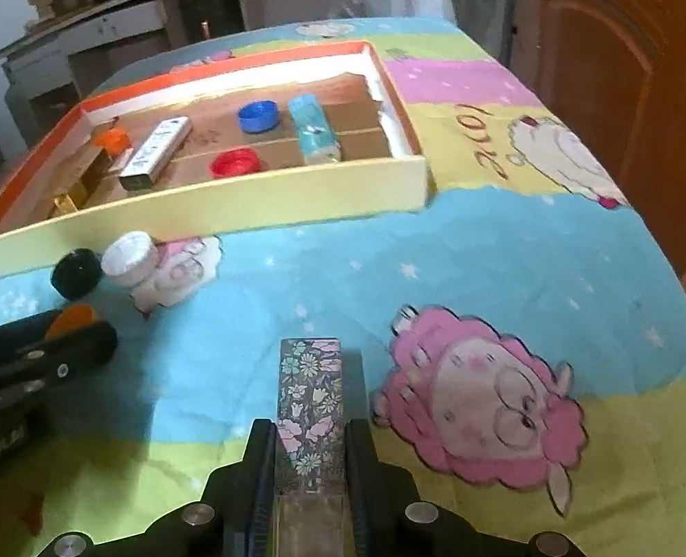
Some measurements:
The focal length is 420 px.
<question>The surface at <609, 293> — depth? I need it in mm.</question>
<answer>174 millimeters</answer>
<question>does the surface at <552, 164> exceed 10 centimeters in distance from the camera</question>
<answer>yes</answer>
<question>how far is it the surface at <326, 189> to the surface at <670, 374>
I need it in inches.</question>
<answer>7.2 inches</answer>
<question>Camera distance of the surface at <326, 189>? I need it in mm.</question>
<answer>204 millimeters</answer>
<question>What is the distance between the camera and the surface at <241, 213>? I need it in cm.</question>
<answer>21.2 centimeters</answer>
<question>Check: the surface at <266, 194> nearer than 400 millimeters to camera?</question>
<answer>yes</answer>
